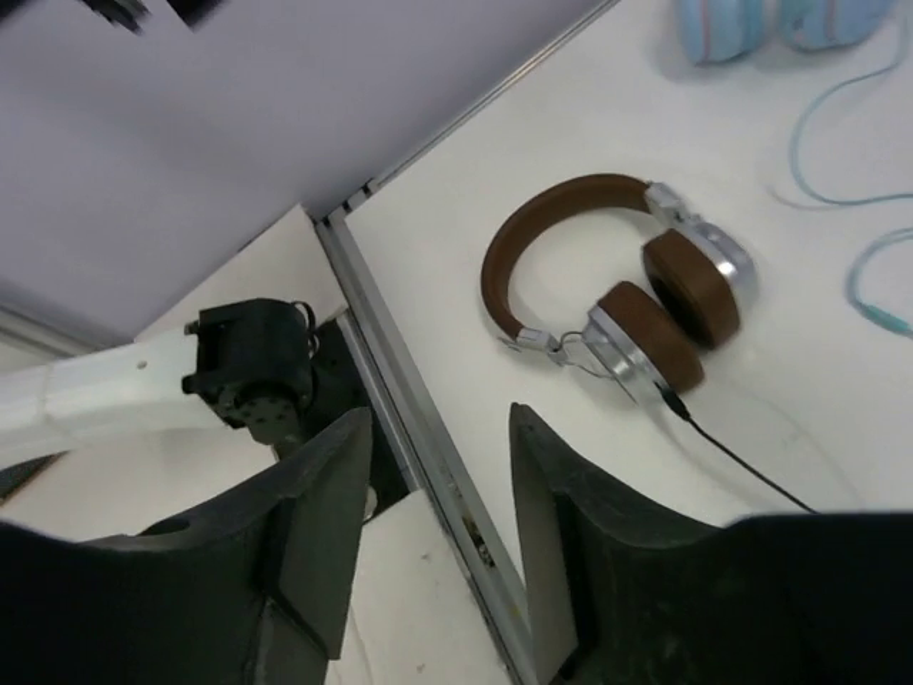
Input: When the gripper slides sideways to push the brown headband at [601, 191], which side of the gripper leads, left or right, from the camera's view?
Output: right
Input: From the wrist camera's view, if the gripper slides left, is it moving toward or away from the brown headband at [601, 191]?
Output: away from
